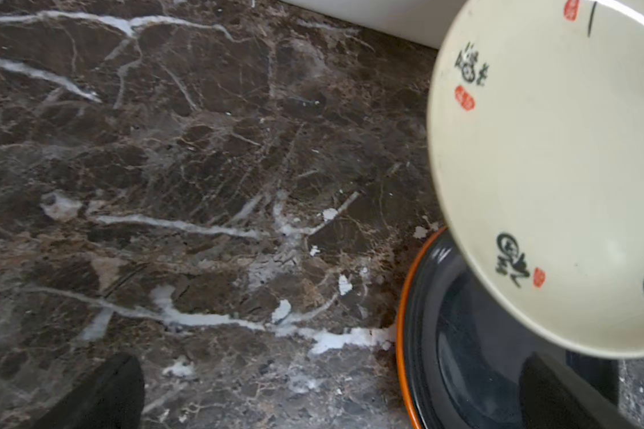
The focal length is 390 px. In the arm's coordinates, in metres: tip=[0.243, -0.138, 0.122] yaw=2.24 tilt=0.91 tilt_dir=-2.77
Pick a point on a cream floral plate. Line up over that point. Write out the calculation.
Cream floral plate: pixel (605, 191)
Where the gripper would land: (242, 354)
Error right in the image ~ 0.133 m
Error up in the image ~ 0.062 m
Image right, in the arm's axes = (cos(yaw), sin(yaw)) = (cos(2.24), sin(2.24)) = (-0.620, 0.784)
Image up, in the arm's axes = (-sin(yaw), cos(yaw)) = (-0.784, -0.620)
Move = error right * image right + error up * image up = 0.133 * (-0.620, 0.784) + 0.062 * (-0.784, -0.620) = (-0.131, 0.066) m
New position = tip + move = (0.243, -0.138) + (-0.131, 0.066) = (0.112, -0.072) m
Length of the move = sqrt((-0.131)**2 + 0.066**2) = 0.147 m
Already lined up (within 0.02 m)? 0.147 >= 0.02, so no
